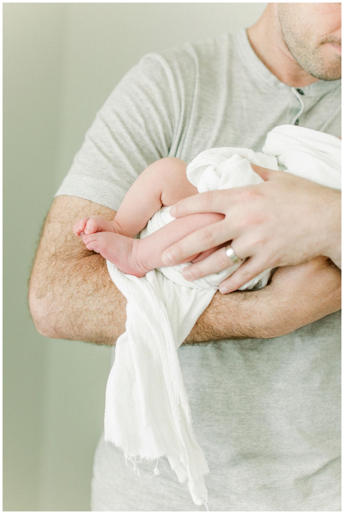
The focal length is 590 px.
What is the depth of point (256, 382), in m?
0.810
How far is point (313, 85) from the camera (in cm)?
90.6
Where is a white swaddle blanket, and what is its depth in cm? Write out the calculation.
Location: (179, 308)
Opposite edges: (125, 454), (276, 128)
Size in pixels = sqrt((276 - 125)^2 + (454 - 128)^2) = 359 px
True size ≈ 42.0 cm
Distance from the camera = focal length * true size / size in pixels = 590 * 42.0 / 359 = 69.0 cm
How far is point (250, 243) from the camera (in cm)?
66.9
